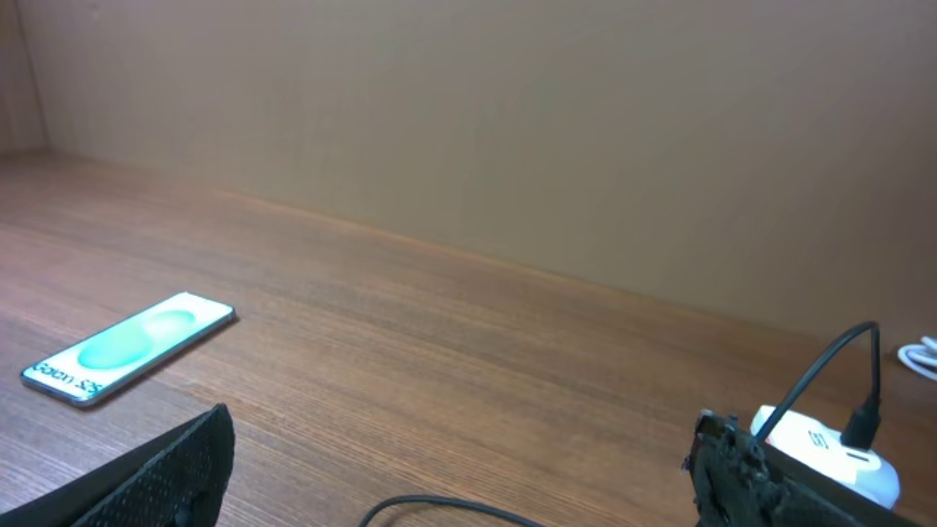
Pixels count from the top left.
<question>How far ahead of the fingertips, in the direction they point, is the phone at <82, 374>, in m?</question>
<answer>0.208 metres</answer>
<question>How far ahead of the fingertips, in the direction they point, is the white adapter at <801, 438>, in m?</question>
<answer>0.163 metres</answer>
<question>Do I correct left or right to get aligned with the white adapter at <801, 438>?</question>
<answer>right</answer>
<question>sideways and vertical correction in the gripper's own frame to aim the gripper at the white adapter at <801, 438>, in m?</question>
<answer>right by 0.221 metres; down by 0.162 metres</answer>
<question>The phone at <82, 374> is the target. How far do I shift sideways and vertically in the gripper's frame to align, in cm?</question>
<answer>left by 28.3 centimetres; down by 14.8 centimetres</answer>
